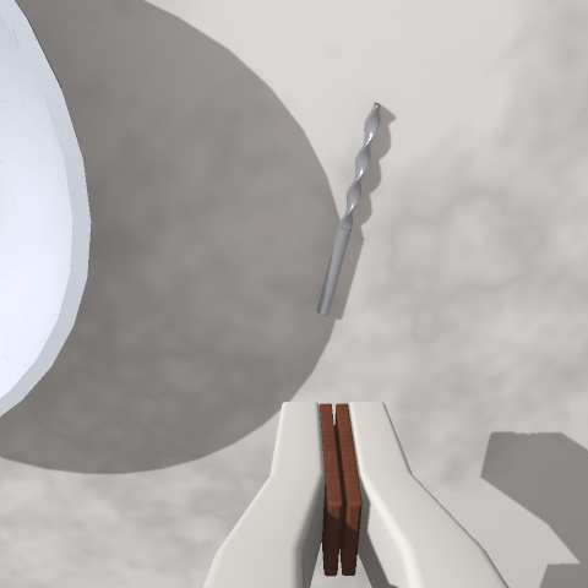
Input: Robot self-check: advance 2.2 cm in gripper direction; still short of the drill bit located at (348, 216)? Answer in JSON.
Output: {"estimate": true}
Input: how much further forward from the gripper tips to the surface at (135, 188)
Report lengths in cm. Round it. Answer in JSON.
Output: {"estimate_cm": 4}
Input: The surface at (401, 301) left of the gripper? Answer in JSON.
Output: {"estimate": false}
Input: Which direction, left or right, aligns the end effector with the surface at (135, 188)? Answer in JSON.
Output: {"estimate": "left"}
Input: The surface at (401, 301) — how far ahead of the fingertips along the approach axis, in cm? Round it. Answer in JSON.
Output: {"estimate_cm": 4}
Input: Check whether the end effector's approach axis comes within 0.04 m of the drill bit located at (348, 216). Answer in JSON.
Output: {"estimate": true}
